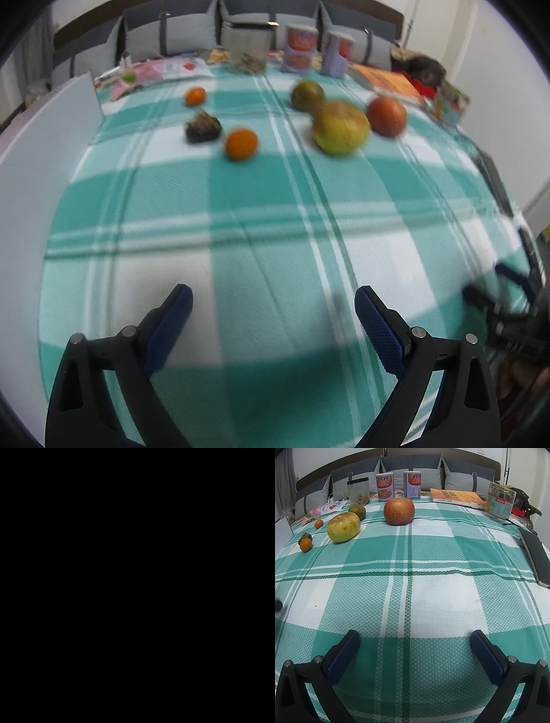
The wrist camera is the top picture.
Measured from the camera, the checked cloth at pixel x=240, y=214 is 15.8 cm away.
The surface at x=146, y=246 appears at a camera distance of 13.6 cm.
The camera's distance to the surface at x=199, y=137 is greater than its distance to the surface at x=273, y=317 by 7.3 cm.
